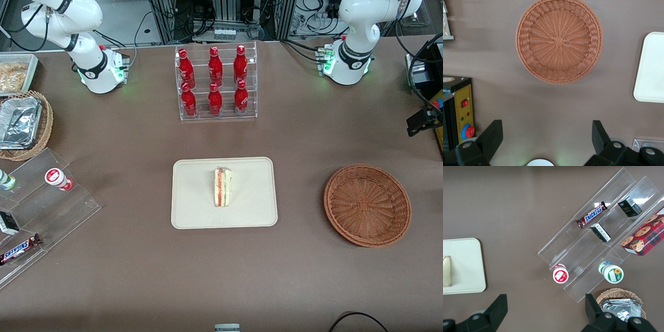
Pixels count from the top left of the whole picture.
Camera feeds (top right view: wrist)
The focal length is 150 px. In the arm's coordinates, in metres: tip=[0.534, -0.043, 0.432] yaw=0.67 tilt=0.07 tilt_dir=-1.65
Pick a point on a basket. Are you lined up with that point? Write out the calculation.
Basket: at (559, 38)
Going straight down, the gripper lands at: (561, 63)
Error right in the picture ≈ -0.005 m
Error up in the picture ≈ 0.091 m
Picture right, in the arm's axes = (cos(yaw), sin(yaw)) = (cos(0.67), sin(0.67)) = (0.784, 0.621)
Picture up, in the arm's axes = (-sin(yaw), cos(yaw)) = (-0.621, 0.784)
Move = error right × picture right + error up × picture up = -0.005 × (0.784, 0.621) + 0.091 × (-0.621, 0.784) = (-0.060, 0.068) m
Goal = tip + move = (0.534, -0.043) + (-0.060, 0.068) = (0.474, 0.025) m
Distance to move = √((-0.060)² + 0.068²) = 0.091 m
Lined up (within 0.02 m)? 0.091 ≥ 0.02, so no
